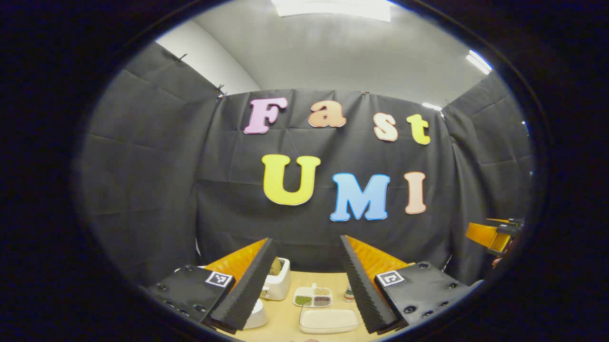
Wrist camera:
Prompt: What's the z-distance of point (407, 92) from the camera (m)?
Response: Roughly 1.861 m.

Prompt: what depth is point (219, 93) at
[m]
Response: Around 0.860 m.

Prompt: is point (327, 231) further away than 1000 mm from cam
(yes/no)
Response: no

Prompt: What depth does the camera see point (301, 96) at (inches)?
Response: Roughly 34.1 in from the viewpoint.

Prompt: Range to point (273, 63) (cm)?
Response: It's about 177.5 cm away.

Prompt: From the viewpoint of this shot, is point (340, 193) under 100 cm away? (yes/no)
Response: yes

